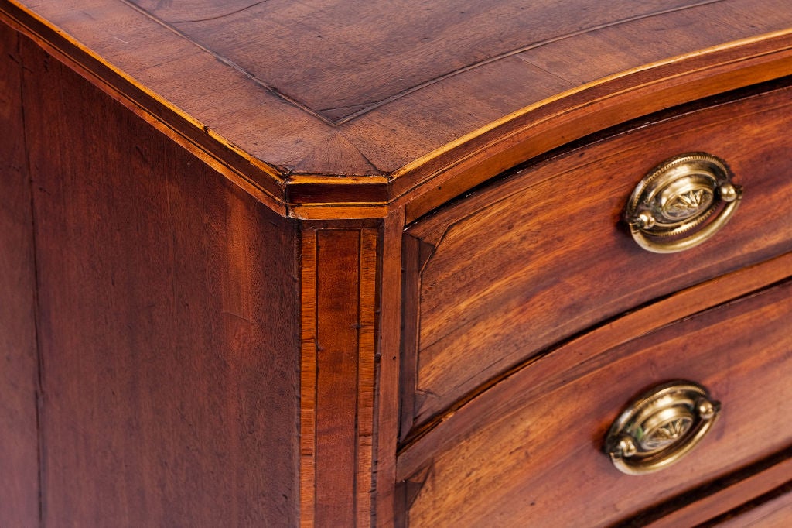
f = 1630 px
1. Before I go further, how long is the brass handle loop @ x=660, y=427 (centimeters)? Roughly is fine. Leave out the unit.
7
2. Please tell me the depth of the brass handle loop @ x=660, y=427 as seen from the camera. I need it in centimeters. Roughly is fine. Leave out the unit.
98
